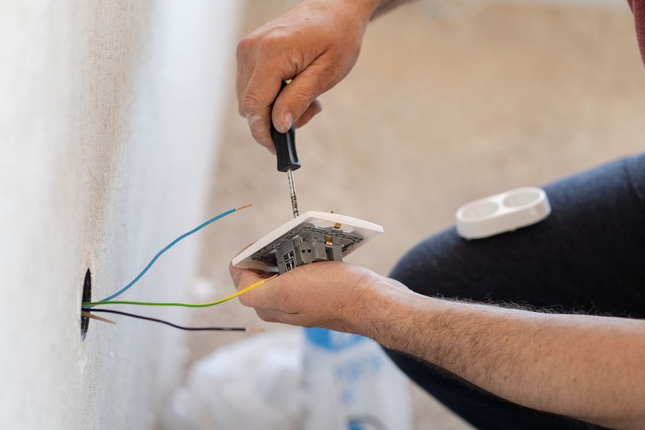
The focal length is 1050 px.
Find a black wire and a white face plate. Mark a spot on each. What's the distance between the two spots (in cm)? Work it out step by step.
Black wire: pixel (168, 323), depth ≈ 80.4 cm
White face plate: pixel (311, 220), depth ≈ 77.5 cm
Gap in the image plane ≈ 13.5 cm
Depth gap = 80.4 − 77.5 = 2.9 cm
Total distance = √(gap in the image plane² + depth gap²) = √(13.5² + 2.9²) = 13.8 cm
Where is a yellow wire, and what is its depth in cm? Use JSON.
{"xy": [186, 305], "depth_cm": 79.1}
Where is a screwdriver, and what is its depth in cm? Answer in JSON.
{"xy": [286, 157], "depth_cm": 89.3}
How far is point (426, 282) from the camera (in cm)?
107.2
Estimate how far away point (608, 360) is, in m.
0.753
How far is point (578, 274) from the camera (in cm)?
103.1
